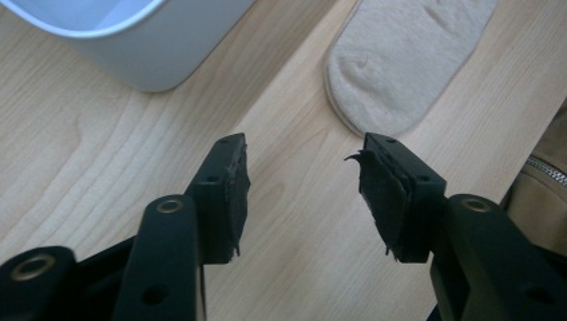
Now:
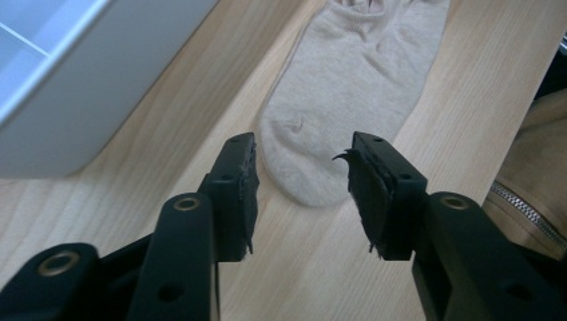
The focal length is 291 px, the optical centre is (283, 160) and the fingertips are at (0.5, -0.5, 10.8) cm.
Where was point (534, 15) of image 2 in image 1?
out of view
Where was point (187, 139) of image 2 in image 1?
[262, 72]
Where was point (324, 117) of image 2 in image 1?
[386, 57]
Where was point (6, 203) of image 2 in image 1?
[111, 116]
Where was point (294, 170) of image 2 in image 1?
[357, 101]
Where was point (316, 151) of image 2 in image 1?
[377, 86]
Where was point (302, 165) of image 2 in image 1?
[363, 100]
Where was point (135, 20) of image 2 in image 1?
out of view
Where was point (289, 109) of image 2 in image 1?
[355, 48]
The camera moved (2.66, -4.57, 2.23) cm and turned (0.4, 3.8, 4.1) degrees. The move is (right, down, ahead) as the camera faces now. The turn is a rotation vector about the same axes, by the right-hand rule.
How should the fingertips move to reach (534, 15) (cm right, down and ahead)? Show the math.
Same point in image 1: out of view, so can't triangulate
Depth by eye ≈ 22.0 cm
Right of the camera ≈ 19.1 cm
Down from the camera ≈ -11.1 cm
Offset = (right, down, depth) - fingertips = (19.1, -11.1, 22.0) - (0.5, -0.5, 10.8) = (18.6, -10.6, 11.2) cm
Between the fingers? no
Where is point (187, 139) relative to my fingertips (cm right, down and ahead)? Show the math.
Same point in image 1: (262, 72)
Lens distortion: small
With the camera's turn undone = (262, 72) rotated by (-0.4, -3.8, -4.1) degrees = (236, 76)
Disparity in y = 76 - 139 = -63 px
Pixels from centre = 76 - 160 = -84 px
Depth = (focal length * move down - pixels from centre * move ahead) / disparity = (291 * (-4.57) - (-84) * 2.23) / (-63) = (-1329.87 - (-187.32)) / (-63) = -1142.55 / (-63) = 18.1 cm
Right of the camera = (x - centre x) * depth / focal length = (187 - 283) * 18.1 / 291 = -6.0 cm
Down from the camera = (y - centre y) * depth / focal length = (139 - 160) * 18.1 / 291 = -1.3 cm
Offset = (right, down, depth) - fingertips = (-6.0, -1.3, 18.1) - (0.5, -0.5, 10.8) = (-6.5, -0.8, 7.3) cm
Between the fingers? no
